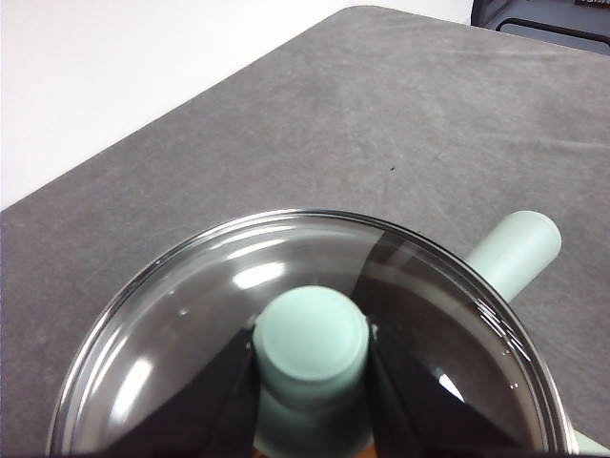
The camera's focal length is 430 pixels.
### At what distance from the camera does the point at [310, 386] appear? No need to be exact.
0.10 m

### In this image, which is closer: the point at [58, 97] or the point at [319, 368]?
the point at [319, 368]

### Distance from the point at [91, 286] to the point at [290, 168]? No need to be exact.
0.22 m

### How much farther from the camera is the point at [274, 83] than the point at [339, 438]? No need to be exact.
0.47 m

### Checking: how far is the point at [290, 168] from my camera right now? No need to be exact.
0.46 m

### Distance of the point at [91, 286] from the lens? No need to be exact.
0.36 m

### Estimate, in the real 3D scene, the distance from the point at [58, 97] to the point at [339, 438]. No need to be exact.
0.46 m

